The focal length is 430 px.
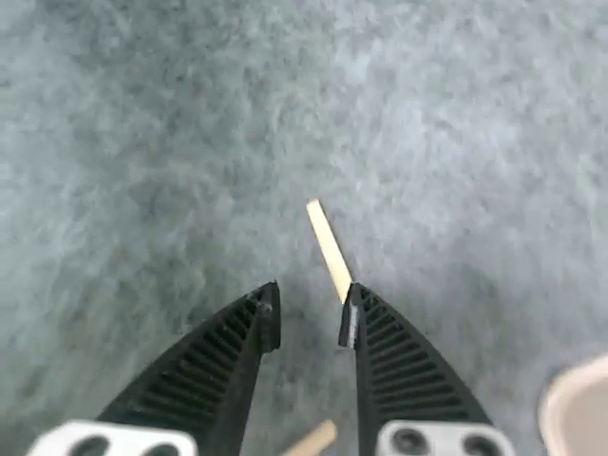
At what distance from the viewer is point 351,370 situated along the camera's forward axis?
0.469ft

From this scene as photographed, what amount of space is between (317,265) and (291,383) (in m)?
0.039

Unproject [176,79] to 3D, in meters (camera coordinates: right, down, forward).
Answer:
(-0.044, -0.047, 0.137)

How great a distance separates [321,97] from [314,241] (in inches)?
1.90

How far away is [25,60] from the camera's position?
0.131m

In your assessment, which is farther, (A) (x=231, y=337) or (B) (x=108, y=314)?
(B) (x=108, y=314)

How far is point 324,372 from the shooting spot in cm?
14.2

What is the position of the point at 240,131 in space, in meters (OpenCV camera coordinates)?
(-0.024, -0.032, 0.139)

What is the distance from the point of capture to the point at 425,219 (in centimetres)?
14.7

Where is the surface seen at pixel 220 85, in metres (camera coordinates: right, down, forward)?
(-0.030, -0.046, 0.138)

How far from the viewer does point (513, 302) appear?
15.1 centimetres

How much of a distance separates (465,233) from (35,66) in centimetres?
14.8

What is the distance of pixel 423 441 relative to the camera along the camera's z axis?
74 mm

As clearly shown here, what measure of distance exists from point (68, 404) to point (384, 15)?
0.527 feet

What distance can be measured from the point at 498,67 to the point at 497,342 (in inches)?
3.80

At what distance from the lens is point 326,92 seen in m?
0.143

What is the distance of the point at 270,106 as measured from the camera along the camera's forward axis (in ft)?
0.461

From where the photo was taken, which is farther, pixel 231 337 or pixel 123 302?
pixel 123 302

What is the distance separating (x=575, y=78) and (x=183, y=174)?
143 millimetres

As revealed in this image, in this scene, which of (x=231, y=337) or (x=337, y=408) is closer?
(x=231, y=337)

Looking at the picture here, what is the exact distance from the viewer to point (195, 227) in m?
0.137
